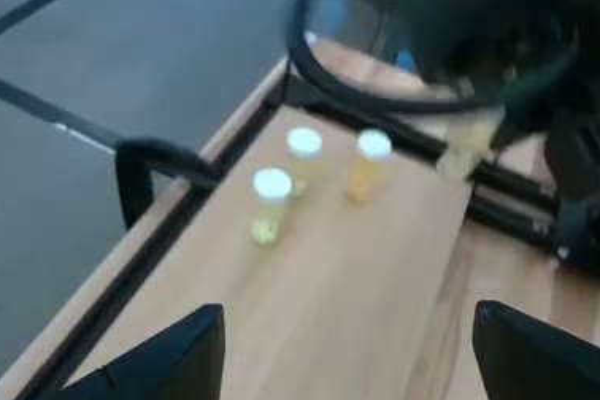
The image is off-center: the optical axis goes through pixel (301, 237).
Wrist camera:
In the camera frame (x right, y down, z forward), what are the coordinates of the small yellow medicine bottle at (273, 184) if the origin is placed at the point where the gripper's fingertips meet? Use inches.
(-1.2, -2.2, 9.6)

